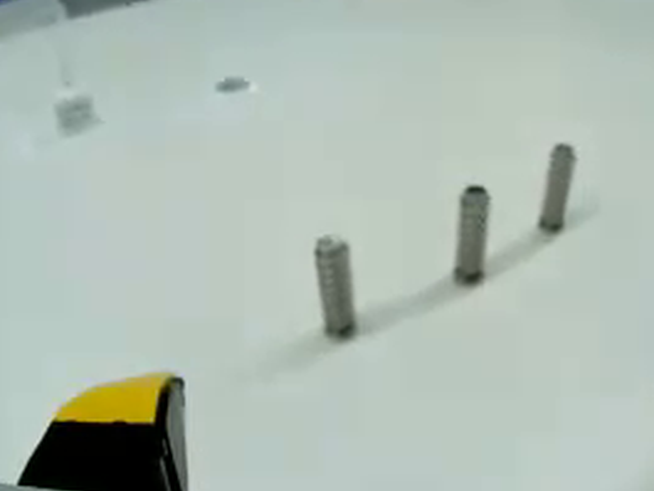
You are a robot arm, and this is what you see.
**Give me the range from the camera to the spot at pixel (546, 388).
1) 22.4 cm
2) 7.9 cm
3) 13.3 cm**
1

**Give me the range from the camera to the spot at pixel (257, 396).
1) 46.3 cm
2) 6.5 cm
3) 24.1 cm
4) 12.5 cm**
3

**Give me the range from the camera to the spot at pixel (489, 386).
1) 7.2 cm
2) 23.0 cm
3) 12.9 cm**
2

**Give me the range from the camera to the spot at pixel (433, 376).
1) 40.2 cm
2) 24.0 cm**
2

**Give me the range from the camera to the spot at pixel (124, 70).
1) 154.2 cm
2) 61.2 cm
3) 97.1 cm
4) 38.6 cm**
2

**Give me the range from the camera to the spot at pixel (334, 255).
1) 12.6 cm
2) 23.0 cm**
2

